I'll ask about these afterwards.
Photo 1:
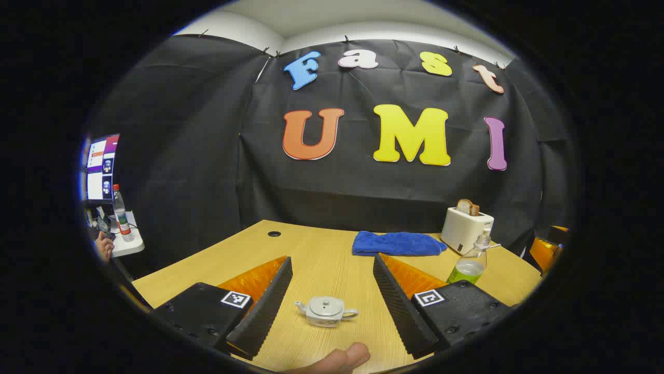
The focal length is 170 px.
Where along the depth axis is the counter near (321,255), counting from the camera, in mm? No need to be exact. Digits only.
466
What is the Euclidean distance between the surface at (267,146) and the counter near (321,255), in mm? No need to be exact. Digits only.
630
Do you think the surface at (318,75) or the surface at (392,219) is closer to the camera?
surface at (392,219)
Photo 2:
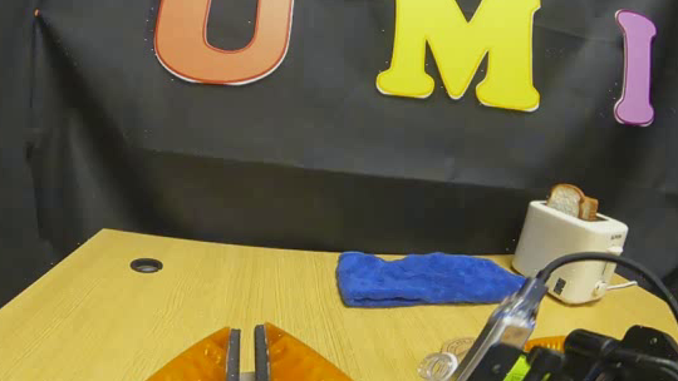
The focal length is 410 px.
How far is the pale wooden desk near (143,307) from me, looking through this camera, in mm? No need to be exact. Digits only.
441
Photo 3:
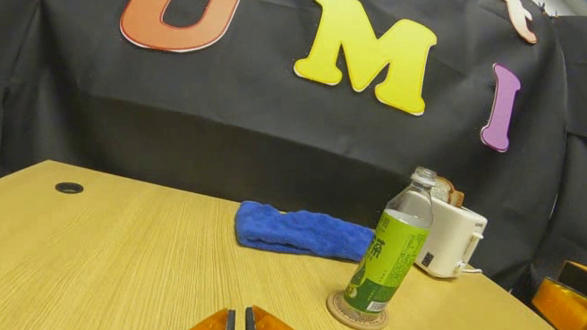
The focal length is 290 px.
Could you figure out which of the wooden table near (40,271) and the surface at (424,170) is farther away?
surface at (424,170)
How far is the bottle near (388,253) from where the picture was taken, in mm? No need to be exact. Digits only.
260
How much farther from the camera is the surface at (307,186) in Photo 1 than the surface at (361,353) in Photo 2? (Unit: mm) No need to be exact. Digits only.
276
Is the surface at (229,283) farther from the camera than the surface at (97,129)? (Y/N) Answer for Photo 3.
N
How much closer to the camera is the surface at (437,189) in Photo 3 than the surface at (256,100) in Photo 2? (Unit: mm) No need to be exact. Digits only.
119
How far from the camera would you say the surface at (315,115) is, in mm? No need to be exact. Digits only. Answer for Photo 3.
612
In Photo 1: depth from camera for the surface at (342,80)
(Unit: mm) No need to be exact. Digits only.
690
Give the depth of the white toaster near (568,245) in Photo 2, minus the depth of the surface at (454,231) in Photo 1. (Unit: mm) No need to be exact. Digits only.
139
